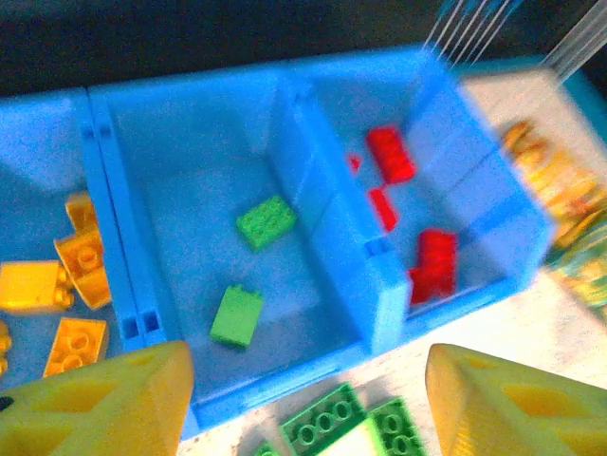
(1) Suppose the photo is turned upside down. Does the green lego seen at <270, 218> end up nearer the bottom than the green brick seen at <401, 439>? Format: JSON
Solution: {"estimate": "yes"}
(2) If the green brick seen at <401, 439> gets towed away from the middle of the image, which side goes first, right or left? Format: JSON
Solution: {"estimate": "right"}
(3) Which direction, right or left, in the camera's frame, would you tell someone to slide the gripper so it sits level with the yellow-orange lego seen at <34, 287> side to side? Format: JSON
Solution: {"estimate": "left"}
(4) In image pixels, stepping by dx = x of the green brick seen at <401, 439> minus x of the green lego seen at <270, 218> moves you which way, right or left? Format: JSON
Solution: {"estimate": "right"}
(5) If I draw an arrow from the yellow-orange lego seen at <34, 287> to the gripper, does it point left or right? Format: JSON
Solution: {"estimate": "right"}
